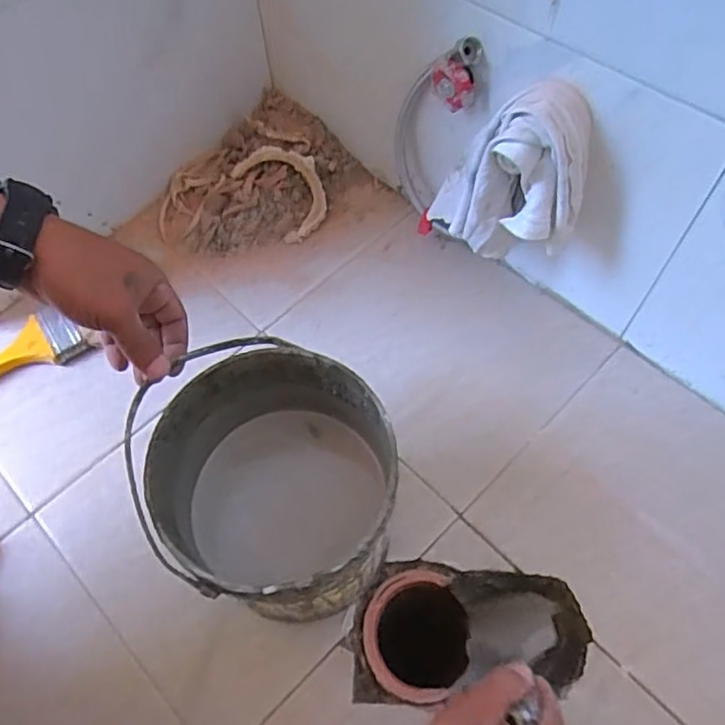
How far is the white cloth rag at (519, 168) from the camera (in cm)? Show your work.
Edge pixels: (584, 97), (474, 253)
True span ≈ 17.7 cm
Span in pixels = √((584 − 474)² + (253 − 97)²) = 191 px
Focal length ≈ 620 px
Distance = focal length × true span ÷ span in pixels = 620 × 17.7 ÷ 191 = 57.5 cm
